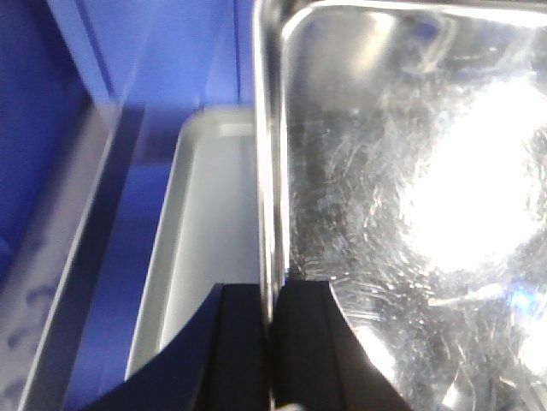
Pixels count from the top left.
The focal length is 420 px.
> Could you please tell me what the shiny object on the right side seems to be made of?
Shiny metal
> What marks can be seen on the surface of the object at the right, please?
Fine scratches and scuffs
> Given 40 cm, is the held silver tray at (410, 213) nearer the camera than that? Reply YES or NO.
YES.
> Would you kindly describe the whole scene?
A shiny, scratched silver object with a raised rim fills the right side of the view, with bright glare on its surface. Black gripper fingers meet its edge at the bottom. Behind it, out of focus, are a grey tray-like shape with a pale rim and deep blue surfaces.
